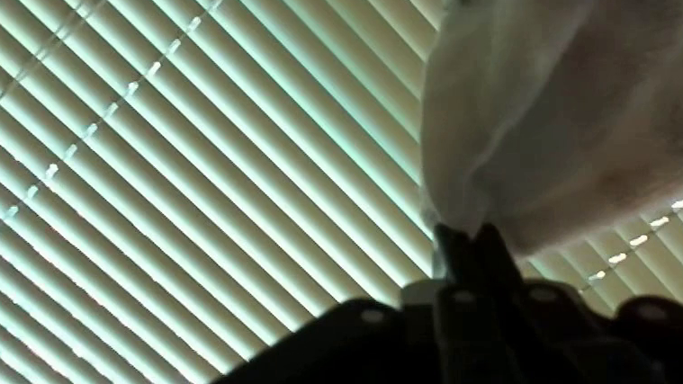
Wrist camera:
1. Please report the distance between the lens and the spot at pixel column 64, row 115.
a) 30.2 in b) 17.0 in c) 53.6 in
b
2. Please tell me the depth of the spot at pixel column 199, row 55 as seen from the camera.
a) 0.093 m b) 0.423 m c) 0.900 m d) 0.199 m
b
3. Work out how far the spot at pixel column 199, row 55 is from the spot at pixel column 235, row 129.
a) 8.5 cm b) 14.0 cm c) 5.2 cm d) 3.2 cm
c
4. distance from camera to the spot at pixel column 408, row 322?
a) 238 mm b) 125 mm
b
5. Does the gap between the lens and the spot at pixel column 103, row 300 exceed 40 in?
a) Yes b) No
b
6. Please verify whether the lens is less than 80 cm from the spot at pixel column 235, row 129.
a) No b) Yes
b
